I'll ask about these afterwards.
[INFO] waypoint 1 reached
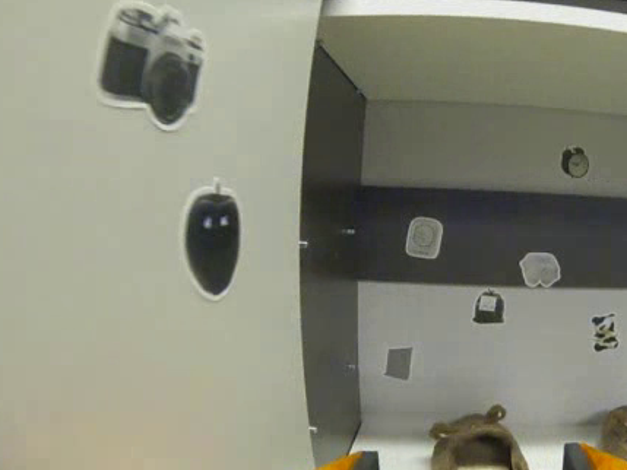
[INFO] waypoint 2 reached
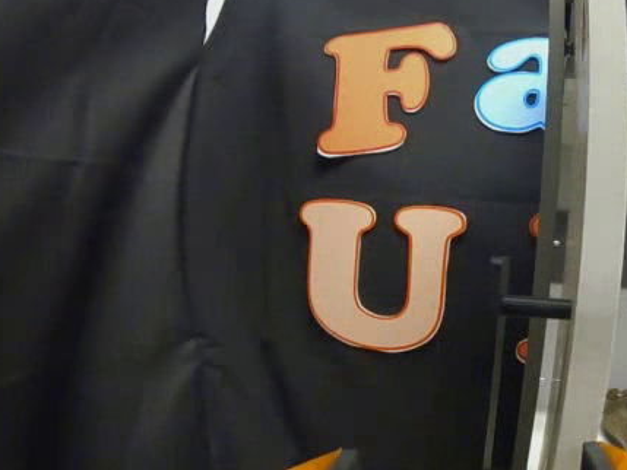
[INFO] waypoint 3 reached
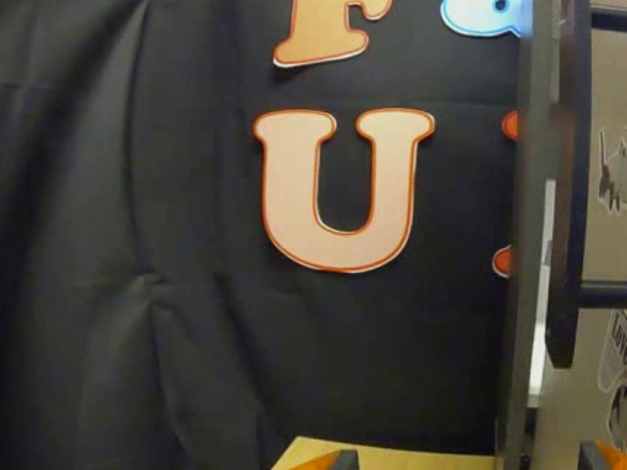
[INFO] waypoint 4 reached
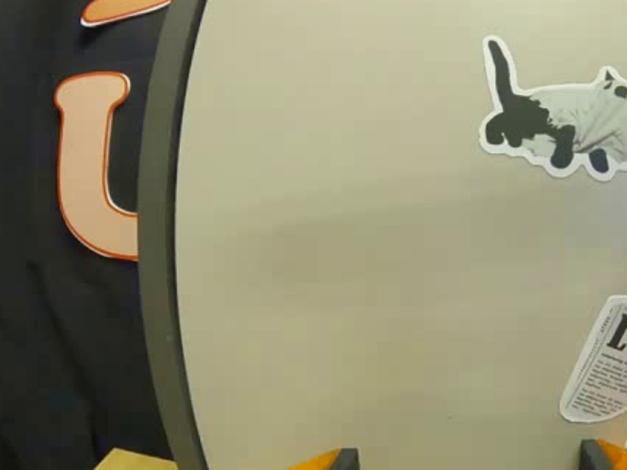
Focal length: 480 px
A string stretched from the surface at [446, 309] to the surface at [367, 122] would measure 7.5 centimeters.
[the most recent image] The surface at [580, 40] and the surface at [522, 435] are 15.7 centimeters apart.
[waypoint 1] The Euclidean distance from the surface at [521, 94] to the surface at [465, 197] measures 14.3 centimeters.
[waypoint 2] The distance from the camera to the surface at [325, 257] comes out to 91.5 centimeters.
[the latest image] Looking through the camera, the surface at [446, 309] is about 14.6 centimeters away.
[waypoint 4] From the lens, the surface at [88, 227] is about 69.7 centimeters away.
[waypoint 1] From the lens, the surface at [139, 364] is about 14.0 centimeters away.
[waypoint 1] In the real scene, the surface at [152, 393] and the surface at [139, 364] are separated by 1.4 centimeters, point to point.
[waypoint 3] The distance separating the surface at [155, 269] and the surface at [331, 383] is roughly 40.9 centimeters.
